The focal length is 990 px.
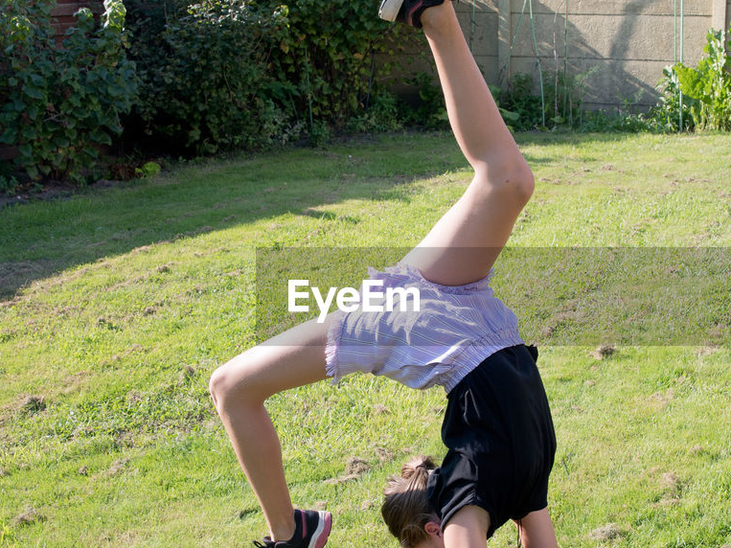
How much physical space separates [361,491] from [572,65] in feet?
26.7

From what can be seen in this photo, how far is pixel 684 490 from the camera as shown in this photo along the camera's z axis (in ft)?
10.7

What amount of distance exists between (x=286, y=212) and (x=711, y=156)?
373 centimetres

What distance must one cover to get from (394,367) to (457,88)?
0.76 m

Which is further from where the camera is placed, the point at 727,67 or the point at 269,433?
the point at 727,67

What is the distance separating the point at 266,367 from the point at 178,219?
4.73 m

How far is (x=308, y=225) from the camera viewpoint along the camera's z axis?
6.83 meters

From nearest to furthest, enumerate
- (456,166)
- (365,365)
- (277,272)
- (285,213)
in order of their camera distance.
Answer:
1. (365,365)
2. (277,272)
3. (285,213)
4. (456,166)

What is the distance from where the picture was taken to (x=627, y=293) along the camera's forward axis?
5137 millimetres

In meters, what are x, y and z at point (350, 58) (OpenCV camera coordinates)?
(-0.15, -2.26, 10.55)

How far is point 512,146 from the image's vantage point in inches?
103

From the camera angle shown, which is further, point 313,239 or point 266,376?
point 313,239

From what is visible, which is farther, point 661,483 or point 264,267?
point 264,267

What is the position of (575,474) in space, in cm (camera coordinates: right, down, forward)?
(74, 71, 345)

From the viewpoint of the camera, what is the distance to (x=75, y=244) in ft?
22.4

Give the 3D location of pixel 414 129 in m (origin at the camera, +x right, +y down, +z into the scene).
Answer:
(0.55, -1.60, 11.05)

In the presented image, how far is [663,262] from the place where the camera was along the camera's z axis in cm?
557

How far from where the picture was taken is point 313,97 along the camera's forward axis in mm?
10441

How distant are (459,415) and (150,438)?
180cm

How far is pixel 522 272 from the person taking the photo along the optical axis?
5614 mm

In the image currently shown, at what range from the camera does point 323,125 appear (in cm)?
1028

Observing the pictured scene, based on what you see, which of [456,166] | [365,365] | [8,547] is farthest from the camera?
[456,166]

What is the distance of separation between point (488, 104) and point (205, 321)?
293cm
